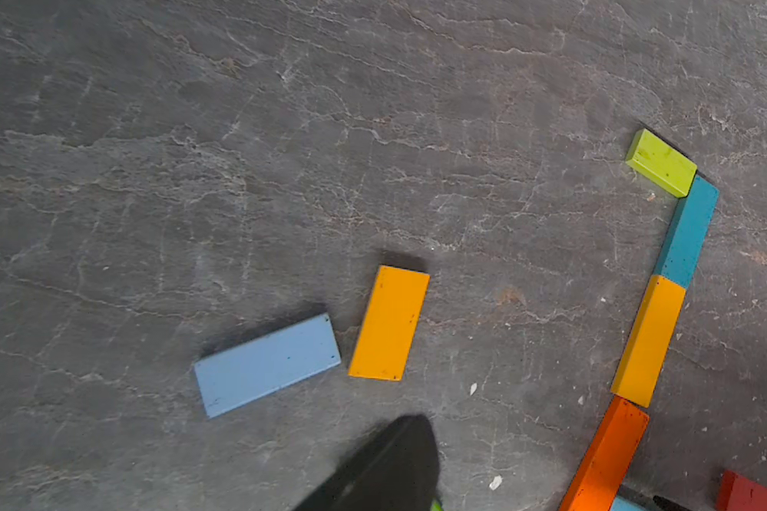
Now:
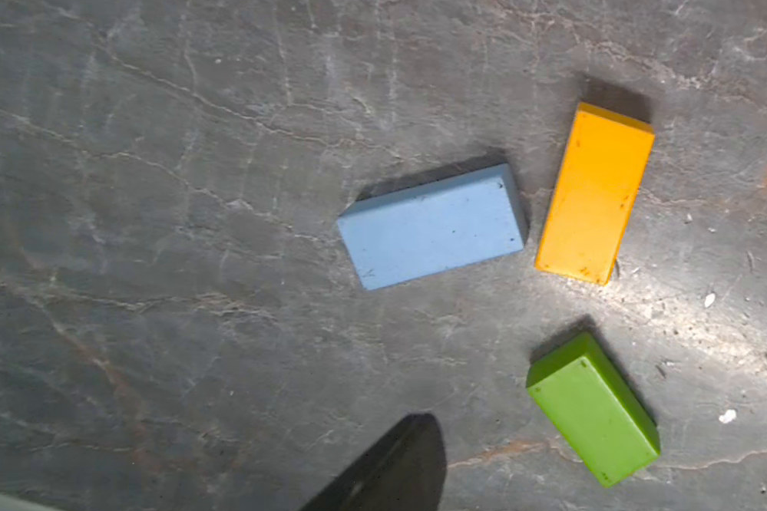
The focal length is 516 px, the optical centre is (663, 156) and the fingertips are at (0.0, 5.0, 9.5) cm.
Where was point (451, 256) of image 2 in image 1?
[285, 378]
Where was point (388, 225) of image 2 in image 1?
[237, 360]
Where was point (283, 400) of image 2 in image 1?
out of view
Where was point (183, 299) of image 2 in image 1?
out of view
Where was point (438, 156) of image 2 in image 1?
[274, 314]
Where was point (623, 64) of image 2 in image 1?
[407, 241]
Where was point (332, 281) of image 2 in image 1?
[164, 431]
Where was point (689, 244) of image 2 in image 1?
[456, 349]
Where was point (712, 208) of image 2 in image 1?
[469, 322]
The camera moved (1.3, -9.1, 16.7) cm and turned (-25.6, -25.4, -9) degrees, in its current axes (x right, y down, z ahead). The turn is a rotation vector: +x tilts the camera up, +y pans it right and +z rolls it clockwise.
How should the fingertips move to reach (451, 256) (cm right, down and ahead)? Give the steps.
In image 1: (285, 378)
Lens distortion: small, but non-square pixels can throw off triangulation
Depth by eye ≈ 18.7 cm
Right of the camera ≈ -7.7 cm
Down from the camera ≈ 3.4 cm
Offset = (right, down, depth) - fingertips = (-7.7, 3.4, 18.7) - (0.0, 5.0, 9.5) = (-7.7, -1.6, 9.2) cm
Between the fingers? no
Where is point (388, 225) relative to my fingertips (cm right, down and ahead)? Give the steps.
In image 1: (237, 360)
Lens distortion: small, but non-square pixels can throw off triangulation
Depth by eye ≈ 18.2 cm
Right of the camera = (x - centre x) × depth / focal length = (388 - 663) × 18.2 / 516 = -9.7 cm
Down from the camera = (y - centre y) × depth / focal length = (225 - 156) × 18.2 / 516 = 2.4 cm
Offset = (right, down, depth) - fingertips = (-9.7, 2.4, 18.2) - (0.0, 5.0, 9.5) = (-9.7, -2.6, 8.7) cm
Between the fingers? no
